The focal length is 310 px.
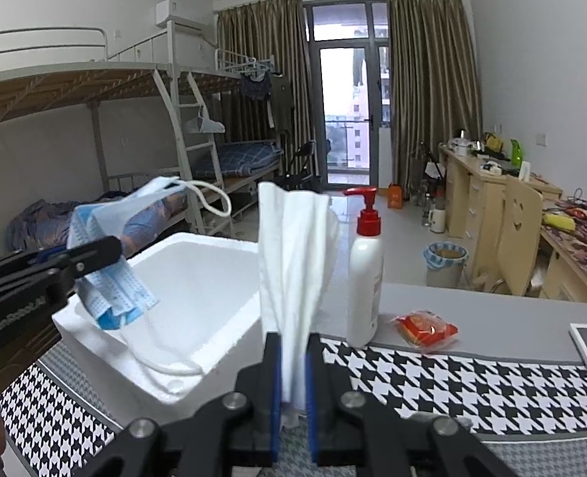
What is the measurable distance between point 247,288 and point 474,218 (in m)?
1.84

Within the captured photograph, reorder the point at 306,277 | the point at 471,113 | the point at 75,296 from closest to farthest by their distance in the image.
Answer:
1. the point at 306,277
2. the point at 75,296
3. the point at 471,113

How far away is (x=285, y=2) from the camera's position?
3.06m

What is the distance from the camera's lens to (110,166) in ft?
7.78

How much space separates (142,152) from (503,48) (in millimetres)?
3653

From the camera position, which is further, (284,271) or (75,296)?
(75,296)

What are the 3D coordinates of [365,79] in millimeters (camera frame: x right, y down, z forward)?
(906, -2035, 3399)

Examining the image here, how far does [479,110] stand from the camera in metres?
2.86

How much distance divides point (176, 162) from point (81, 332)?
11.225ft

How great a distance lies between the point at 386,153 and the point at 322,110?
0.99 meters

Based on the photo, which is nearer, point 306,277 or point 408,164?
point 306,277

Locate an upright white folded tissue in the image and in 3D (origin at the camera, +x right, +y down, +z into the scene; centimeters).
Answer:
(293,273), at (0.0, 1.5, 12.9)

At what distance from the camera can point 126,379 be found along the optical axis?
5.39 inches

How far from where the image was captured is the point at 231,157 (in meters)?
3.39

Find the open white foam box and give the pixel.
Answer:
[186, 302]

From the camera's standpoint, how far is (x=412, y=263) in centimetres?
209.8

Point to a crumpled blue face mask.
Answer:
[113,283]

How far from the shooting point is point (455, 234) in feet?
7.75

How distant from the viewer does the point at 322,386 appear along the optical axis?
0.08 metres

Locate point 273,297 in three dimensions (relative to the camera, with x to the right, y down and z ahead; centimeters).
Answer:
(-0.8, 2.5, 12.4)
